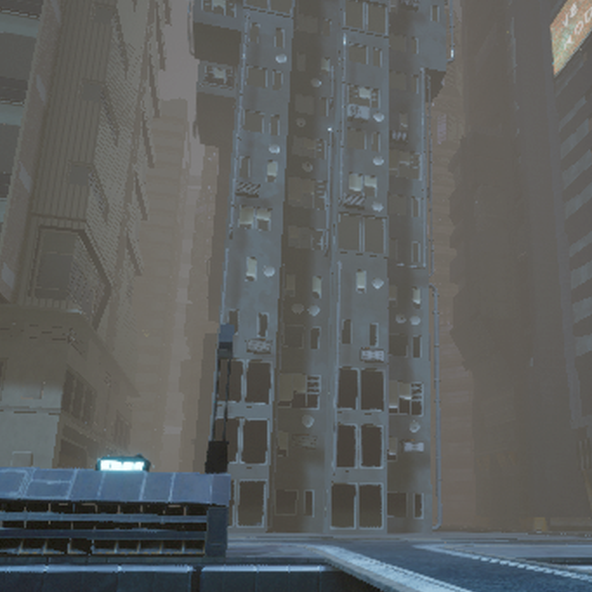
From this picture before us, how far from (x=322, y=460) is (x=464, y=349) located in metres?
26.1

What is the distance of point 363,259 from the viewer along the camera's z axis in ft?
103

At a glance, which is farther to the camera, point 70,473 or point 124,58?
point 124,58

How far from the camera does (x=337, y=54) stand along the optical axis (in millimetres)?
37965

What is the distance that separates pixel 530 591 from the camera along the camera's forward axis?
7.48 m

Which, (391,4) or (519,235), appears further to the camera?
(519,235)

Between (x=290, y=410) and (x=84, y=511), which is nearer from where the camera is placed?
(x=84, y=511)

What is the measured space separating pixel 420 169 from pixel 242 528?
79.4 feet

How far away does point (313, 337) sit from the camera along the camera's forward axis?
102ft

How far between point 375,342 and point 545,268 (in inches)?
897

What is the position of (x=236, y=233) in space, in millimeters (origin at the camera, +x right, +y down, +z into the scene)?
(-2986, -3108, 31097)

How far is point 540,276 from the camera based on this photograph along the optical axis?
44.7 metres

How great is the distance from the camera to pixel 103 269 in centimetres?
4145

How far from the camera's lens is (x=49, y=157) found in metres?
37.4

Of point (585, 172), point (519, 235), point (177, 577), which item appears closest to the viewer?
point (177, 577)

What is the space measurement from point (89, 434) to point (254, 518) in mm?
17459

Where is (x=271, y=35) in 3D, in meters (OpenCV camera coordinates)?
(-1.17, -15.11, 36.10)

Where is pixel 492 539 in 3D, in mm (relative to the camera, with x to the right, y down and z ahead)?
(8904, 11012, 23075)

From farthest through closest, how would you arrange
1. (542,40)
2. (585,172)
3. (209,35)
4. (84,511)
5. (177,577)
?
(542,40) > (585,172) > (209,35) > (84,511) > (177,577)

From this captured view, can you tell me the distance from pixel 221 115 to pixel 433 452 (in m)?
42.9

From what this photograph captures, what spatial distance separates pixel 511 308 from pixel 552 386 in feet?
25.8

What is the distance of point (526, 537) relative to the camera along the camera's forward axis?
993 inches

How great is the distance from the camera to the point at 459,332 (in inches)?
1958
